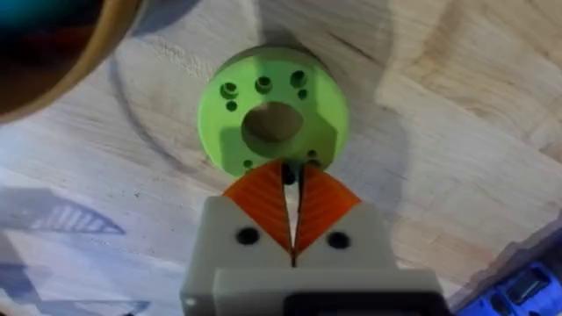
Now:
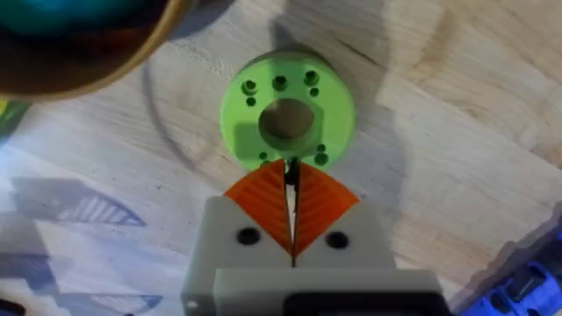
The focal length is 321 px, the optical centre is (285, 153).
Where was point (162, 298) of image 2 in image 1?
[148, 303]
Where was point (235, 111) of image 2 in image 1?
[214, 115]
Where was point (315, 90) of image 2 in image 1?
[304, 92]
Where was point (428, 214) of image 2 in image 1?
[427, 217]
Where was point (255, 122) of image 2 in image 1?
[237, 127]
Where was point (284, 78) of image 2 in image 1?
[268, 79]
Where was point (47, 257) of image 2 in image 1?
[23, 267]
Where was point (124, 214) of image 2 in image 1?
[101, 223]
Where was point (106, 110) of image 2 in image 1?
[71, 114]
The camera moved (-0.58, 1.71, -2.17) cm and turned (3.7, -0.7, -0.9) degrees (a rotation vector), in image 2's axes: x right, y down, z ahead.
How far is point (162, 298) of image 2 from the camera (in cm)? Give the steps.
In image 1: (148, 303)
Lens distortion: small
Without the rotation = (148, 303) rotated by (-3.7, 0.7, 0.9) degrees = (146, 326)
Disparity in y = 326 - 298 = 28 px
Pixels from centre = 326 - 153 = 173 px
Depth = (focal length * move down - pixels from centre * move ahead) / disparity = (321 * 1.71 - 173 * (-2.17)) / 28 = (548.91 - (-375.41)) / 28 = 924.32 / 28 = 33.0 cm
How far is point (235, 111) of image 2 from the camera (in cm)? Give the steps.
In image 1: (214, 115)
Lens distortion: small
Without the rotation = (214, 115) rotated by (-3.7, 0.7, 0.9) degrees = (219, 135)
Disparity in y = 135 - 111 = 24 px
Pixels from centre = 135 - 153 = -18 px
Depth = (focal length * move down - pixels from centre * move ahead) / disparity = (321 * 1.71 - (-18) * (-2.17)) / 24 = (548.91 - 39.06) / 24 = 509.85 / 24 = 21.2 cm
